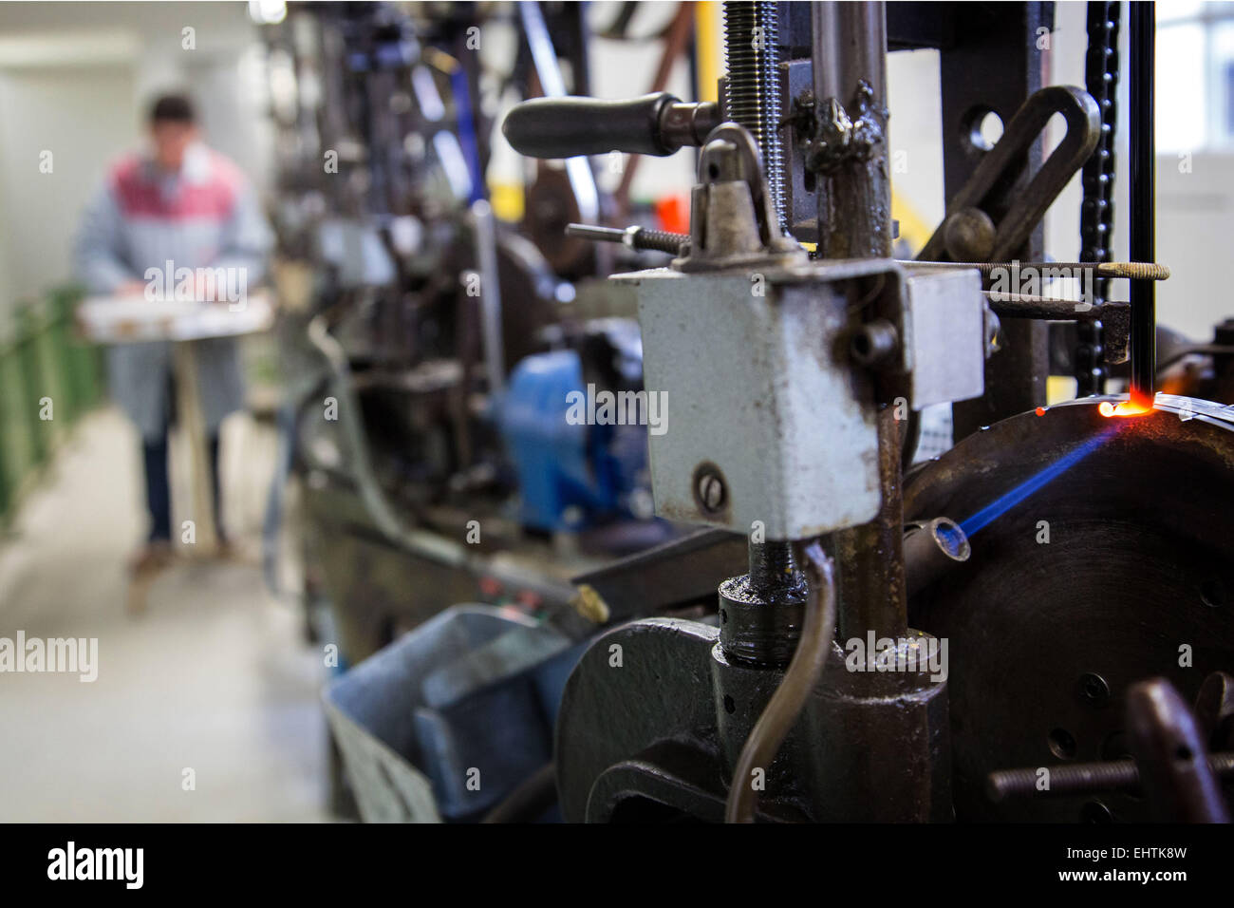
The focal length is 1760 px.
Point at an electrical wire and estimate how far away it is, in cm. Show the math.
Location: (789, 687)
Edge pixels: (737, 821), (831, 561)
Size in pixels = √((831 − 737)² + (821 − 561)²) = 276 px
Actual size ≈ 14.0 cm
Distance from the camera = focal length × actual size ÷ size in pixels = 1760 × 14.0 ÷ 276 = 89.3 cm
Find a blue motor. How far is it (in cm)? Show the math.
Location: (574, 434)
Edge pixels: (571, 528), (591, 332)
Size in pixels = √((591 − 571)² + (528 − 332)²) = 197 px
Actual size ≈ 22.3 cm
Distance from the camera = focal length × actual size ÷ size in pixels = 1760 × 22.3 ÷ 197 = 199.2 cm
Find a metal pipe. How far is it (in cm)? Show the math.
Location: (932, 551)
Edge pixels: (906, 584), (955, 522)
Size in pixels = √((955 − 906)² + (584 − 522)²) = 79 px
Actual size ≈ 4.5 cm
Distance from the camera = focal length × actual size ÷ size in pixels = 1760 × 4.5 ÷ 79 = 100.3 cm
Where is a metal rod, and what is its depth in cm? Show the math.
Location: (489, 295)
Edge pixels: (481, 199), (496, 391)
Size in pixels = √((496 − 481)² + (391 − 199)²) = 193 px
Actual size ≈ 24.0 cm
Distance from the camera = focal length × actual size ÷ size in pixels = 1760 × 24.0 ÷ 193 = 218.9 cm
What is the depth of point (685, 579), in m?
1.141
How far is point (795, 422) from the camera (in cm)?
86.5
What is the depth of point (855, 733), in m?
0.920
